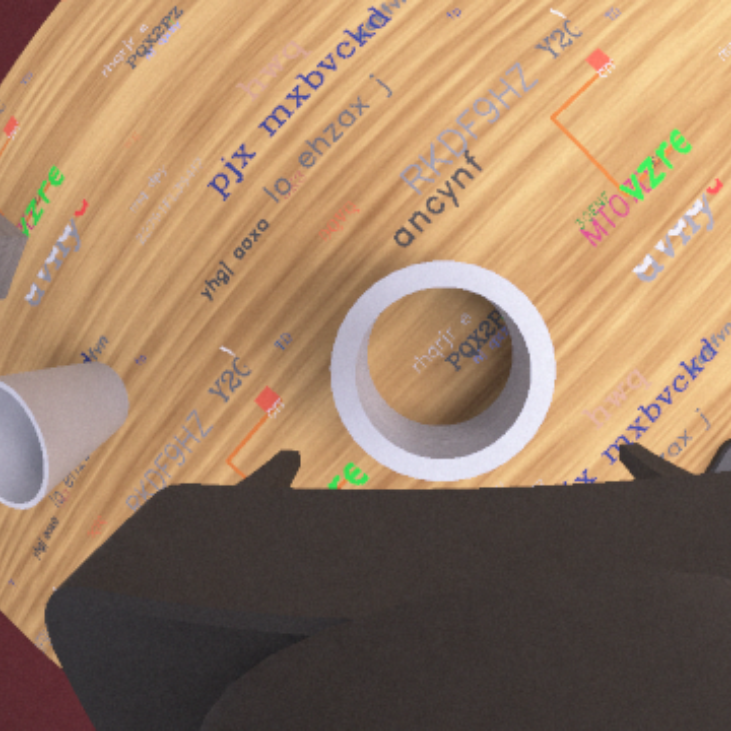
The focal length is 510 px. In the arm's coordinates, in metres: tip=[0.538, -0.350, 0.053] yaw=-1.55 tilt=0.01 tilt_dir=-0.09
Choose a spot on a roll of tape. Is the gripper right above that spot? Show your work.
Roll of tape: at (466, 437)
Where the gripper would land: (445, 368)
Gap right in the picture ≈ 0.008 m
Gap up in the picture ≈ -0.029 m
Picture right, in the arm's axes = (cos(yaw), sin(yaw)) = (cos(-1.55), sin(-1.55)) = (0.021, -1.000)
Picture up, in the arm's axes = (-sin(yaw), cos(yaw)) = (1.000, 0.021)
Move = gap right * picture right + gap up * picture up = 0.008 * (0.021, -1.000) + (-0.029) * (1.000, 0.021) = (-0.029, -0.009) m
Goal = tip + move = (0.538, -0.350) + (-0.029, -0.009) = (0.509, -0.359) m
Distance to move = sqrt((-0.029)^2 + (-0.009)^2) = 0.030 m
Lined up (within 0.02 m)? 0.030 >= 0.02, so no
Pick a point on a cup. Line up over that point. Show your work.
Cup: at (57, 415)
Where the gripper would land: (445, 368)
Gap right in the picture ≈ -0.182 m
Gap up in the picture ≈ -0.005 m
Picture right, in the arm's axes = (cos(yaw), sin(yaw)) = (cos(-1.55), sin(-1.55)) = (0.021, -1.000)
Picture up, in the arm's axes = (-sin(yaw), cos(yaw)) = (1.000, 0.021)
Move = gap right * picture right + gap up * picture up = -0.182 * (0.021, -1.000) + (-0.005) * (1.000, 0.021) = (-0.009, 0.182) m
Goal = tip + move = (0.538, -0.350) + (-0.009, 0.182) = (0.529, -0.168) m
Distance to move = sqrt((-0.009)^2 + 0.182^2) = 0.182 m
Lined up already (within 0.02 m)? 0.182 >= 0.02, so no
